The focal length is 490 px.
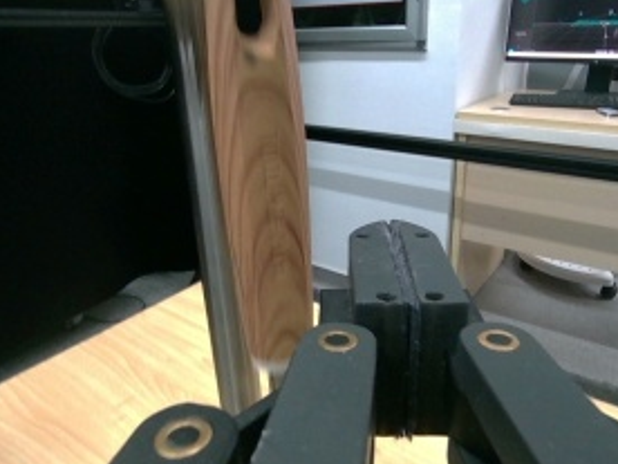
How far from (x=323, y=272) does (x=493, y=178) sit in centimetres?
78.6

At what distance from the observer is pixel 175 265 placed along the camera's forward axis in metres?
1.932

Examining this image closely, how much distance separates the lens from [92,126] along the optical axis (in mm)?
1520

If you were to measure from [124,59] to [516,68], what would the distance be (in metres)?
1.353

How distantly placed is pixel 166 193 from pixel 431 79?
100.5cm

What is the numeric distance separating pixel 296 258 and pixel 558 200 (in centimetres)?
139.9

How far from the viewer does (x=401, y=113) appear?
1.520m

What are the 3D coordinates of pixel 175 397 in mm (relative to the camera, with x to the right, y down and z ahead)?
(-145, 183, 548)

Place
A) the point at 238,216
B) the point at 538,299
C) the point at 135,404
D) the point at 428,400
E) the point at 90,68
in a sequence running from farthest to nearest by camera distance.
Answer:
the point at 538,299 → the point at 90,68 → the point at 135,404 → the point at 238,216 → the point at 428,400

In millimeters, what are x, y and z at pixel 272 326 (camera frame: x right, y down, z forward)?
(-9, 25, 128)

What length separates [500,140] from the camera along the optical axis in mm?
1339

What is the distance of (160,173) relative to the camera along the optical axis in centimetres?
175.6

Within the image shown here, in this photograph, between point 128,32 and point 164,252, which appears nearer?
point 128,32

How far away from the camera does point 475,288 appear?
5.971 ft

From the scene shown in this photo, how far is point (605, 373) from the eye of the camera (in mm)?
1363

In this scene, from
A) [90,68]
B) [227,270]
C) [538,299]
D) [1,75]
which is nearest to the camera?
[227,270]

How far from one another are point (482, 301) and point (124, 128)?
1.385 meters

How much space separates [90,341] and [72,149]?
100.3 cm

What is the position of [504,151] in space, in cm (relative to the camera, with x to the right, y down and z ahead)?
(43.8, -18.0, 105.4)

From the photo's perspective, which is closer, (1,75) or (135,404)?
(135,404)

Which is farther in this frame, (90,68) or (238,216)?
(90,68)

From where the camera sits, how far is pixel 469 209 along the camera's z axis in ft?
4.977

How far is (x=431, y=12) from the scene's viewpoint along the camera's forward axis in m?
1.354
